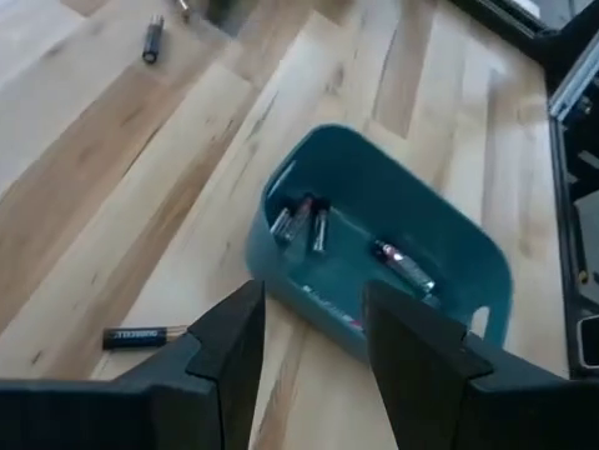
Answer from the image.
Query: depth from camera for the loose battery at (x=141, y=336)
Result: Roughly 19.8 cm.
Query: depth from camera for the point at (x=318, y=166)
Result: Roughly 26.8 cm.
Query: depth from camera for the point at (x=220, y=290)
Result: Roughly 23.5 cm.
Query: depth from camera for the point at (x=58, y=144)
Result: Roughly 23.2 cm.
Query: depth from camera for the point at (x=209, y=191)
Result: Roughly 26.2 cm.
